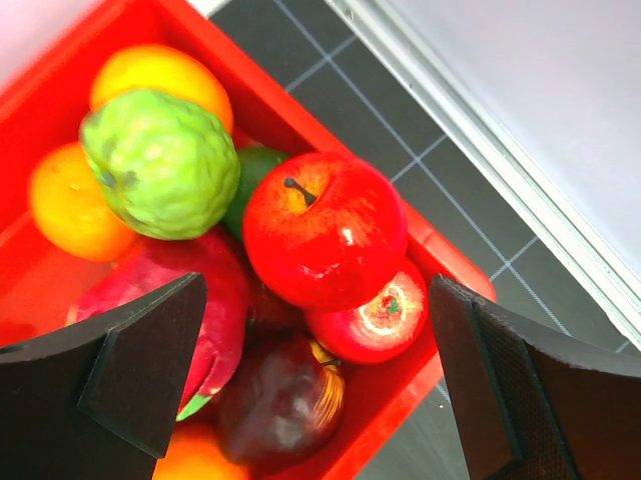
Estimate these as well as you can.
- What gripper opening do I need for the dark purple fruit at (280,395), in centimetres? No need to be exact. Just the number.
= 7
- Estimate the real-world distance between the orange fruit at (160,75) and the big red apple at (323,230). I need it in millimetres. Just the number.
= 134
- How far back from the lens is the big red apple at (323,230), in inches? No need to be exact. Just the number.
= 7
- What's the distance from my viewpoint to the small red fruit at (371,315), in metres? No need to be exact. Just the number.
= 0.22
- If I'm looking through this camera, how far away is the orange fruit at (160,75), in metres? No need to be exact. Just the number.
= 0.21
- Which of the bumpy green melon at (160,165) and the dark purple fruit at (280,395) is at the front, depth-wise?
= bumpy green melon
